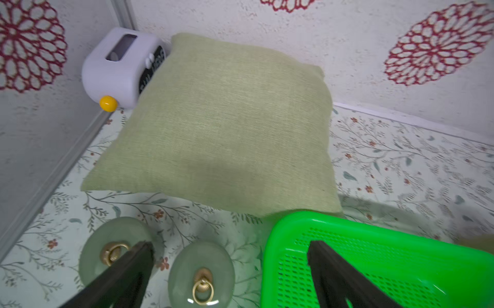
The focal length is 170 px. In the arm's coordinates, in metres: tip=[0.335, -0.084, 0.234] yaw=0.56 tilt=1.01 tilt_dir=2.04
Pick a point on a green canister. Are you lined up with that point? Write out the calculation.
Green canister: at (201, 274)
Where the gripper would land if it went straight down: (221, 256)
Gap right in the image ≈ -0.023 m
Gap up in the image ≈ -0.018 m
Image right, in the arm's axes = (cos(yaw), sin(yaw)) = (cos(0.56), sin(0.56)) = (0.847, 0.531)
Image up, in the arm's axes = (-sin(yaw), cos(yaw)) = (-0.531, 0.847)
Move = gap right × image right + gap up × image up = -0.023 × (0.847, 0.531) + (-0.018) × (-0.531, 0.847) = (-0.010, -0.027) m
New position = tip + move = (0.335, -0.084) + (-0.010, -0.027) = (0.325, -0.111) m
Distance to move = √((-0.010)² + (-0.027)²) = 0.029 m
Lined up (within 0.02 m)? 0.029 ≥ 0.02, so no
